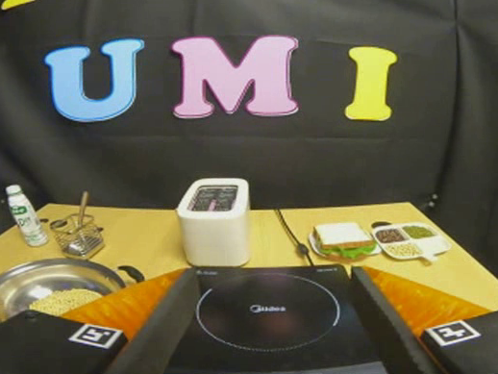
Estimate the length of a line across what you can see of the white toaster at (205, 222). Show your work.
Actual size ≈ 12.2 cm
Opposite edges: (180, 222), (249, 222)
Size in the image = 249 − 180 = 69 px
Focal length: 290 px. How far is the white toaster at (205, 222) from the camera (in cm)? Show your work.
Distance from the camera = focal length × actual size / size in the image = 290 × 12.2 / 69 = 51.3 cm
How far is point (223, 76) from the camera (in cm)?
75.1
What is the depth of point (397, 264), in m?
0.497
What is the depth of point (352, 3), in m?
0.696
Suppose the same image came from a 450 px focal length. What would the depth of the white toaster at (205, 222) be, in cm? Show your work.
Distance from the camera = focal length × actual size / size in the image = 450 × 12.2 / 69 = 79.6 cm
